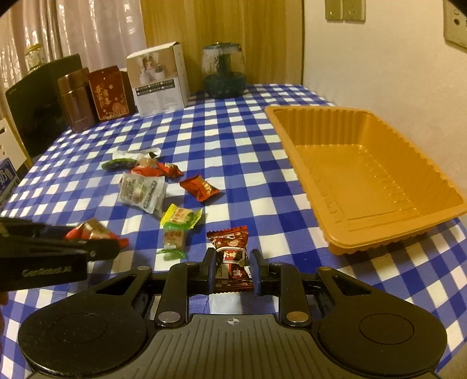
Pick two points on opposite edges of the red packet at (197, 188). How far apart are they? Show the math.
True size ≈ 2.4 cm
Edges: (192, 195), (205, 180)
Apparent size = sqrt((205 - 192)^2 + (195 - 180)^2) = 20 px
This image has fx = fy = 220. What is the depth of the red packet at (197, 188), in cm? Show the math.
Depth = focal length * true size / apparent size = 220 * 2.4 / 20 = 26.4 cm
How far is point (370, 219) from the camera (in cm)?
22.6
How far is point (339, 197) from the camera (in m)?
0.258
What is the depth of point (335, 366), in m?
0.036
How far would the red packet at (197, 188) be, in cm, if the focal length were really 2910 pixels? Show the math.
Depth = focal length * true size / apparent size = 2910 * 2.4 / 20 = 349.2 cm
